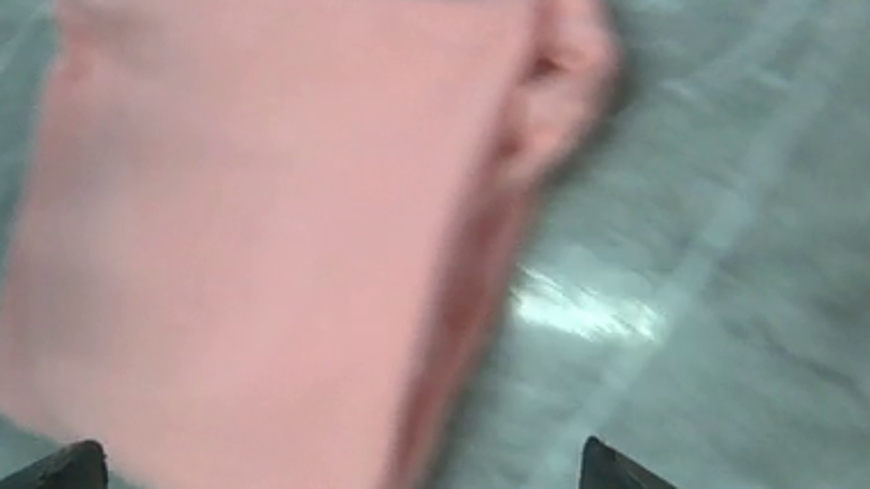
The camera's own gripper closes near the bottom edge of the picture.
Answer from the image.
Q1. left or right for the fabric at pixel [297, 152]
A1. Looks like left.

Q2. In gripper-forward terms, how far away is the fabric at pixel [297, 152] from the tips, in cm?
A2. 21 centimetres.

